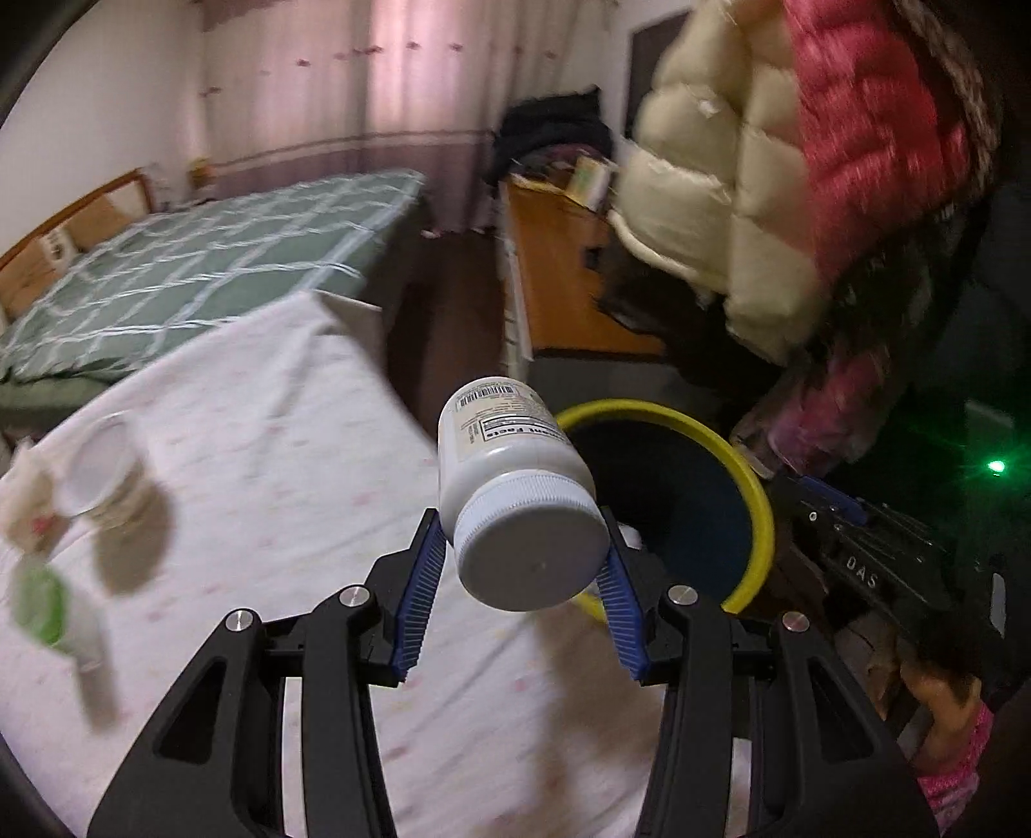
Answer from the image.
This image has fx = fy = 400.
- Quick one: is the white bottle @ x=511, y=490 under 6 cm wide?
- Yep
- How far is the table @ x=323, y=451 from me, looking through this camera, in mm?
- 256 mm
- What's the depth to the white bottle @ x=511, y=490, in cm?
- 9.6 cm
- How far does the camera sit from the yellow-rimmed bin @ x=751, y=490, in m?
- 0.320 m
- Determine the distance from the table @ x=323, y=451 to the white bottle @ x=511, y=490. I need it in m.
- 0.207 m
